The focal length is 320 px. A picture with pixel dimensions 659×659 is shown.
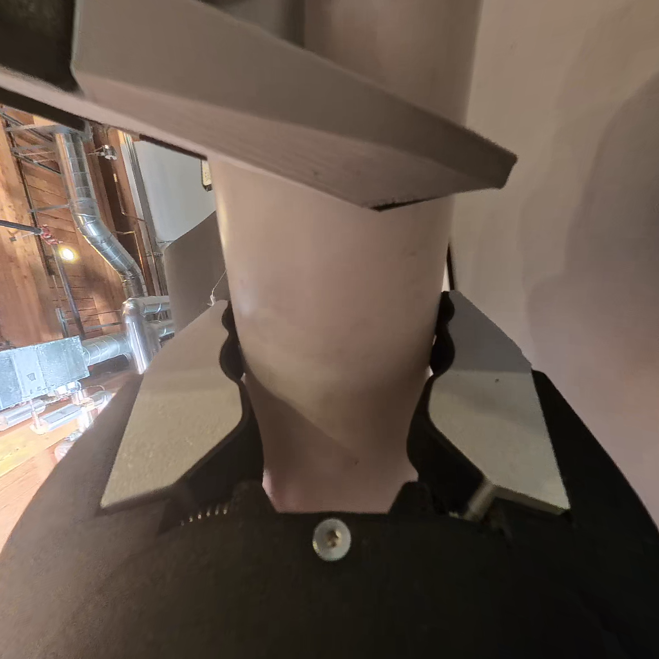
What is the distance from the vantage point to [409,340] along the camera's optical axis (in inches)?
3.37

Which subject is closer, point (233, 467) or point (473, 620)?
point (473, 620)

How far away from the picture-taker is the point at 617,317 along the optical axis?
12.0cm

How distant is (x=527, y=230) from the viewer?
0.16 m

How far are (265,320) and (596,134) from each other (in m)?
0.14

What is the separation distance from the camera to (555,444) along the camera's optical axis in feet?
0.22

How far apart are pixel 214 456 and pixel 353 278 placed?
0.05 metres

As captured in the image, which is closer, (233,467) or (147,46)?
(147,46)

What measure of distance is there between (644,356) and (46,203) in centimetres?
461.7

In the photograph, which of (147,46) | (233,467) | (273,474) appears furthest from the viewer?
(273,474)

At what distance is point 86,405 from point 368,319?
2.85 meters

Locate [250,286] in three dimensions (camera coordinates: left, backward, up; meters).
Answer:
(0.020, -0.079, 0.011)

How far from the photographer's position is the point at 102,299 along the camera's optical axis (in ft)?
12.39

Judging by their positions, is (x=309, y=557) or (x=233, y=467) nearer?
(x=309, y=557)

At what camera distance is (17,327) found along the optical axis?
2631 mm

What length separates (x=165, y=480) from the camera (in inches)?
2.44

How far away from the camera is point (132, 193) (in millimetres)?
4099

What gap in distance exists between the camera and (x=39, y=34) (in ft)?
0.12

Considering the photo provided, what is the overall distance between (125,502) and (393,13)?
9.5cm

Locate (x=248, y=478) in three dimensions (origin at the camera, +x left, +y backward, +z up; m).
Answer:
(0.020, -0.078, -0.036)

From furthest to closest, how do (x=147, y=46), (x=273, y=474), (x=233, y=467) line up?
(x=273, y=474), (x=233, y=467), (x=147, y=46)

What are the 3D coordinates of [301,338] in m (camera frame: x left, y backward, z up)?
(0.007, -0.079, -0.002)

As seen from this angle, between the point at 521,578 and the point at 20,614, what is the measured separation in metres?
0.07
